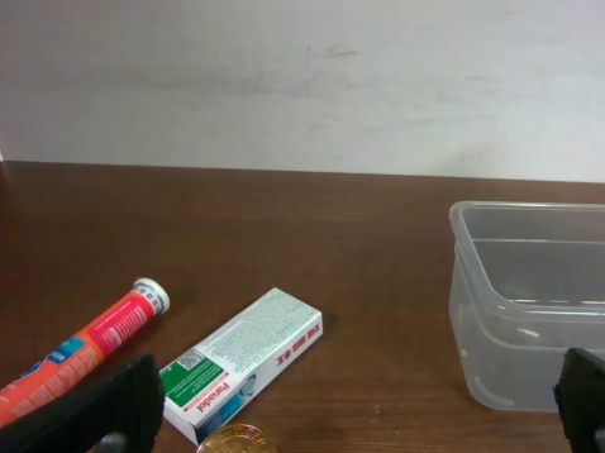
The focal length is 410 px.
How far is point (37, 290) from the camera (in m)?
0.377
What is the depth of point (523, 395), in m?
0.271
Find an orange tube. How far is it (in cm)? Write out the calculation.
Location: (68, 362)
Endpoints: (54, 351), (78, 381)
Apparent size = sqrt((78 - 54)**2 + (381 - 351)**2) = 38 px
Real size ~ 2.7 cm
Distance = focal length * real size / apparent size = 410 * 2.7 / 38 = 29.1 cm
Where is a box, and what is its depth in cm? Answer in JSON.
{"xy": [220, 373], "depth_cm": 26.8}
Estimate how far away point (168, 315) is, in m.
0.354
